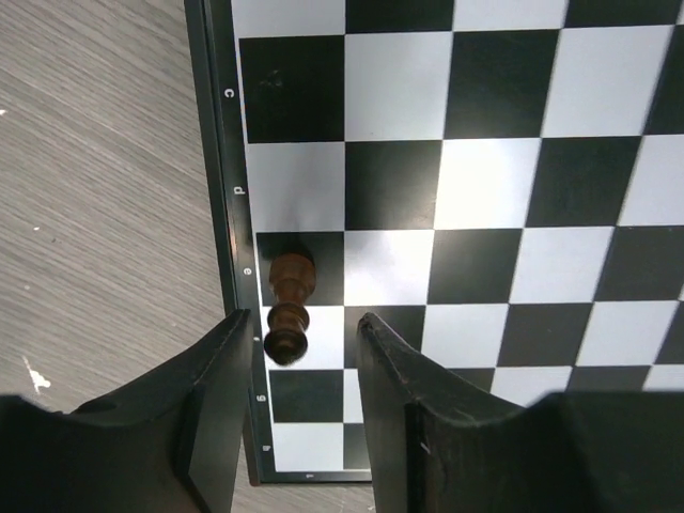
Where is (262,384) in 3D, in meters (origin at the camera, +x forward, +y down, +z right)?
(0.196, 0.055, -0.034)

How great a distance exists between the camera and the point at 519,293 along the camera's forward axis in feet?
0.59

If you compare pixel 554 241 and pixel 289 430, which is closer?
pixel 554 241

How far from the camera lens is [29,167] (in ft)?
0.55

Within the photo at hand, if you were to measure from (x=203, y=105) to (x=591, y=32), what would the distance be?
118 millimetres

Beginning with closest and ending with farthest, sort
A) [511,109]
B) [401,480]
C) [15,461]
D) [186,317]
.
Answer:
[15,461]
[401,480]
[511,109]
[186,317]

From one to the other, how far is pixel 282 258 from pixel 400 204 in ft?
0.15

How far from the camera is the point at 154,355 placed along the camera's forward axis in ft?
0.68

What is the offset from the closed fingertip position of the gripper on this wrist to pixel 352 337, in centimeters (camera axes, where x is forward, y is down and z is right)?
(3.7, 1.2, 1.7)

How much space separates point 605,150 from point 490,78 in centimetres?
4.6

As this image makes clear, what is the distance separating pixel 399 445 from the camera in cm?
7.7

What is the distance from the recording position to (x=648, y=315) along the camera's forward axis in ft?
0.61

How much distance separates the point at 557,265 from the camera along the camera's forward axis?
0.573 ft

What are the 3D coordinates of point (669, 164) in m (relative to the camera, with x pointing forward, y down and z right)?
(0.159, -0.030, 0.107)

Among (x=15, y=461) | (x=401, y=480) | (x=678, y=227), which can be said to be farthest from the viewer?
(x=678, y=227)

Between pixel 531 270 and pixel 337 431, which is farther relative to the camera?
pixel 337 431

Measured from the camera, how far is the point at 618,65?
0.473 ft

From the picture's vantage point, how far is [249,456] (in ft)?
0.71

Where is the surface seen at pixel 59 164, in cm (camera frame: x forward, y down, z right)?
(16.6, -3.5, -10.6)

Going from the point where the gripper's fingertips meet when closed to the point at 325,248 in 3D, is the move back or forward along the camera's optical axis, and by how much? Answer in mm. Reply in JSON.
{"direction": "forward", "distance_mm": 19}

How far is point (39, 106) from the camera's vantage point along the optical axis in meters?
0.16

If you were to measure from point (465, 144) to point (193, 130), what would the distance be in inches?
3.69

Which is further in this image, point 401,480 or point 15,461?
point 401,480

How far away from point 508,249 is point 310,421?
0.369ft

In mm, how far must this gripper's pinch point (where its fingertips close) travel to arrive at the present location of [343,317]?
36

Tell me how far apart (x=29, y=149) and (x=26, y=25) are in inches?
1.67

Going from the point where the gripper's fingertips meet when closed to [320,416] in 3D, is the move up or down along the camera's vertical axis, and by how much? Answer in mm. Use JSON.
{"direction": "down", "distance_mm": 52}
